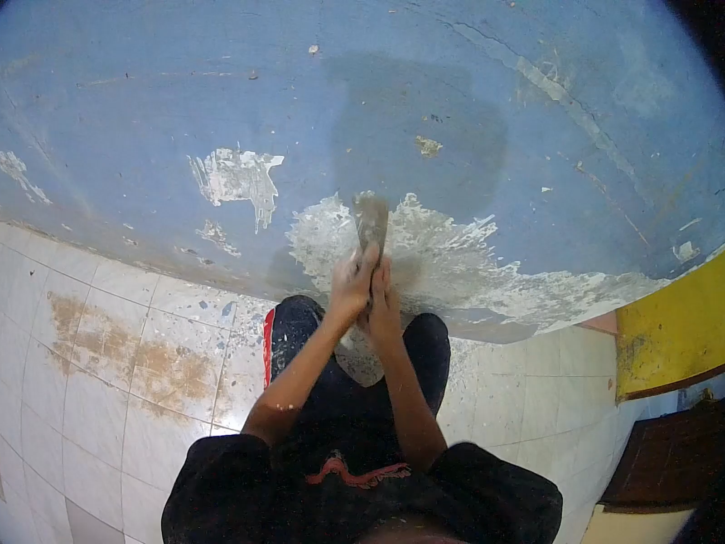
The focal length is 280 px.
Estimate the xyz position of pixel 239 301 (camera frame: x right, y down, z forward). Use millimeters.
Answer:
(-393, 95, 836)

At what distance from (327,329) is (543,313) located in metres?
0.65

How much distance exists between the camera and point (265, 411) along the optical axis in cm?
37.8

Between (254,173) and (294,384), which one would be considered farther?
(294,384)

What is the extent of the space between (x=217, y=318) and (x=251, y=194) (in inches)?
22.24

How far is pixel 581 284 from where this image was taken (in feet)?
1.62

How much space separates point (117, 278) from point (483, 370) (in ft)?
4.79

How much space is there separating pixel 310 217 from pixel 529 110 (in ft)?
1.12

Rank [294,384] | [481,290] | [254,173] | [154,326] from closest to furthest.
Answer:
[254,173] < [294,384] < [481,290] < [154,326]

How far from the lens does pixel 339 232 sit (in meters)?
0.45

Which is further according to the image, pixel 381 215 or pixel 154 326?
pixel 154 326

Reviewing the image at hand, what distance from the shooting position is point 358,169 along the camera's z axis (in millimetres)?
321

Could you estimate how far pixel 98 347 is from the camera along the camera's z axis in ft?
1.97

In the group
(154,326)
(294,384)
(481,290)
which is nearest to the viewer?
(294,384)

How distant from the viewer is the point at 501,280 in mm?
538

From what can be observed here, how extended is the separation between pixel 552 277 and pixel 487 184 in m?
0.33

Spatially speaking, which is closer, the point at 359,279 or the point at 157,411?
the point at 359,279

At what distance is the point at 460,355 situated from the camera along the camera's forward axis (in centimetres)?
99.5

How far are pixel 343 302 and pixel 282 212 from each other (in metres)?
0.17

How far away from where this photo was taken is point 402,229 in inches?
16.88

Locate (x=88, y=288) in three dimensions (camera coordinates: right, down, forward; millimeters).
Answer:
(-1010, 56, 657)

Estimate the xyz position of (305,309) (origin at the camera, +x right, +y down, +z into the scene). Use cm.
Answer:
(-14.2, 9.5, 68.7)

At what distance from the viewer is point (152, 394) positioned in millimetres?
627
